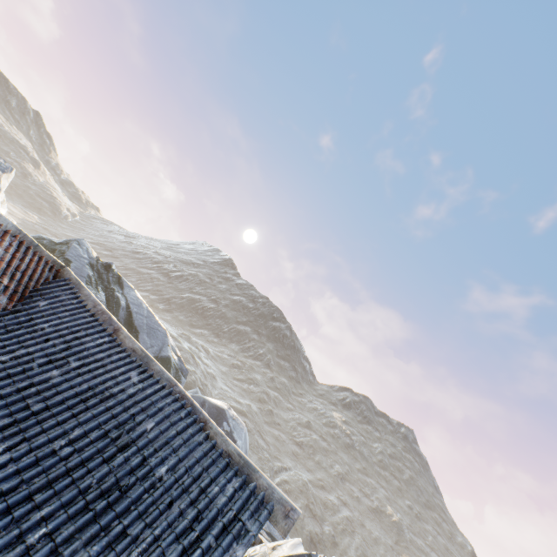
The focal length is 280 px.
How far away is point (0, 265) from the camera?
5.70 meters

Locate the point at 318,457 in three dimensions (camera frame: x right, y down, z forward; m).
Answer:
(8.29, 36.64, 57.06)

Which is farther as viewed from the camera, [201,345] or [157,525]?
[201,345]

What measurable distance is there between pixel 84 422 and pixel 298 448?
6110cm

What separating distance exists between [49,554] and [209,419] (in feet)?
8.00

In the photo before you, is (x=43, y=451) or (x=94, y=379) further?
(x=94, y=379)

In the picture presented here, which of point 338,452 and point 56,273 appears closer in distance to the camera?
point 56,273

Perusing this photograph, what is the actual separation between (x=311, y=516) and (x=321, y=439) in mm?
30119

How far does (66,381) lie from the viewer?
16.1 ft

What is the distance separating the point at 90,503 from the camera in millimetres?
3650

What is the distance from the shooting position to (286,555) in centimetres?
1129

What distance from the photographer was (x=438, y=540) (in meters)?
64.9

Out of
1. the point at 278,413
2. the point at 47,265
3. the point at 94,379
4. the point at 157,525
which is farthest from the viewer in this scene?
the point at 278,413

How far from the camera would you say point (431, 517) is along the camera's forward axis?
242ft

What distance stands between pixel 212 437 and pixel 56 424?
241 centimetres

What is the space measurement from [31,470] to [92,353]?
2.15 meters

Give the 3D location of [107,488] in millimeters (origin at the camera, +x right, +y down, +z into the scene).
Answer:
(-2350, 2888, 3826)

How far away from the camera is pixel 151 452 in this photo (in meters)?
4.38

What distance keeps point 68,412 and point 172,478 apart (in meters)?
2.01

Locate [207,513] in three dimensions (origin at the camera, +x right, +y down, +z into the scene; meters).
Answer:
(-1.02, 3.39, 4.02)

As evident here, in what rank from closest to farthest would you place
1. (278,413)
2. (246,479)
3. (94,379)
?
(246,479) → (94,379) → (278,413)

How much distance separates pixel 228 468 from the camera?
4.64 metres

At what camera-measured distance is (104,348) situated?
575cm
